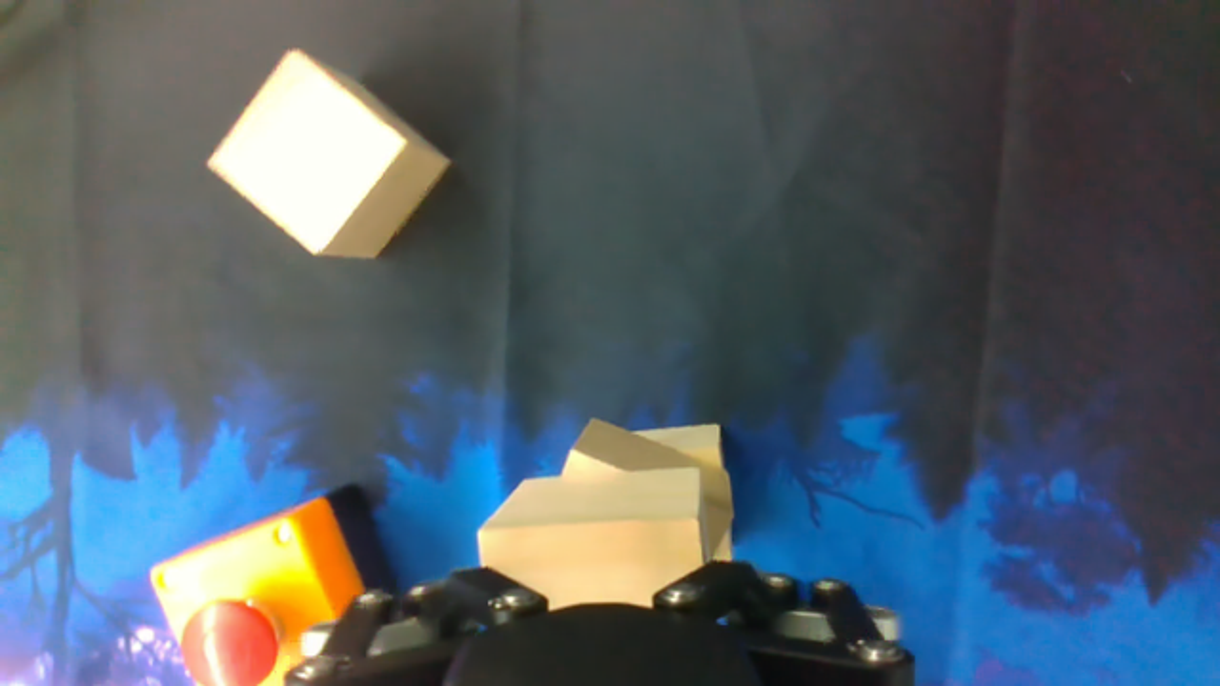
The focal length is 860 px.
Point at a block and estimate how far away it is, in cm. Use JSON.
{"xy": [328, 162], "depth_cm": 35.4}
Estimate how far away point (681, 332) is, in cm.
40.0
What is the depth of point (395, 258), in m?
0.414
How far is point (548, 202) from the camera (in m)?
0.403
